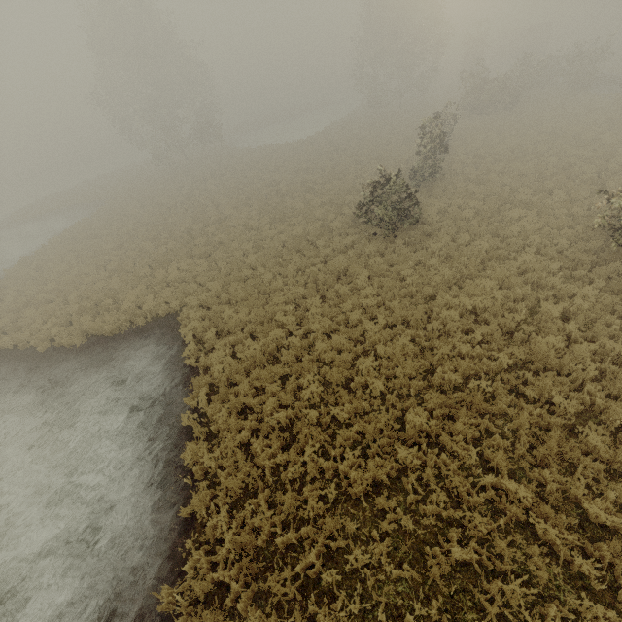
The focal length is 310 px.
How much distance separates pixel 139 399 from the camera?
1073 cm

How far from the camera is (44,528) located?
26.4ft

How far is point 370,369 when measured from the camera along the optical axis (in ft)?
29.8

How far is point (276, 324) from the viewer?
1192cm

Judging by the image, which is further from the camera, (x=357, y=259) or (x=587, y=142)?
(x=587, y=142)

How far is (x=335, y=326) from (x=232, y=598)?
7.56 meters

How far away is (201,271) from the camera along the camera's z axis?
15945mm

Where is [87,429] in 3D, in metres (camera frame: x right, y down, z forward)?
(-7.36, 3.89, 10.26)

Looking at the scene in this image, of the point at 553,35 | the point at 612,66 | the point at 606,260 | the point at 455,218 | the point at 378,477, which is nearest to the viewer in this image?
the point at 378,477

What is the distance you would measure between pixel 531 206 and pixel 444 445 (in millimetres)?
12831

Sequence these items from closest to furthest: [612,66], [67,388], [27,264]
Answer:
1. [67,388]
2. [27,264]
3. [612,66]

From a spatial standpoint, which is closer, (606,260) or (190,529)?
(190,529)

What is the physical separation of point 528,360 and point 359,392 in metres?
4.78

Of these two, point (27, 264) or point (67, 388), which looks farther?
point (27, 264)

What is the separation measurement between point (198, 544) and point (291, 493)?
2284 millimetres

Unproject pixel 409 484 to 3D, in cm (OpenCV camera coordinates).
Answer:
(211, 372, 667)

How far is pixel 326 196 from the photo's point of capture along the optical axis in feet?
68.8

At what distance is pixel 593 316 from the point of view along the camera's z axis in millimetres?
9117

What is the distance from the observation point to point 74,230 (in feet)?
91.5

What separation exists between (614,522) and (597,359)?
4.17 m

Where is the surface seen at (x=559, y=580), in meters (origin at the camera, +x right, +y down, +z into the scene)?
(4.18, 4.54, 5.24)
